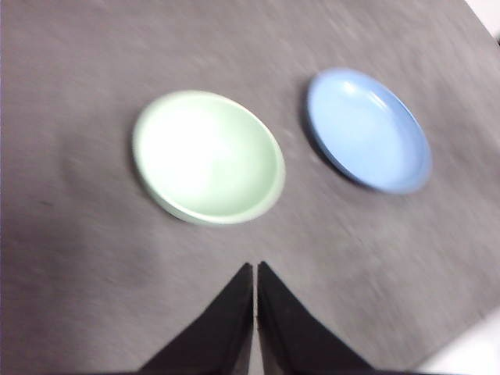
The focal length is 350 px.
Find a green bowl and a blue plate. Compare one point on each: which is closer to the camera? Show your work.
Green bowl: at (207, 155), depth ≈ 38.2 cm
Blue plate: at (367, 129), depth ≈ 52.1 cm
Comparison: 38.2 < 52.1
Closer to the camera: green bowl
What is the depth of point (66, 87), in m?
0.35
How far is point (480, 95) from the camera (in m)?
0.75
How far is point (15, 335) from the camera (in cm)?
24.7
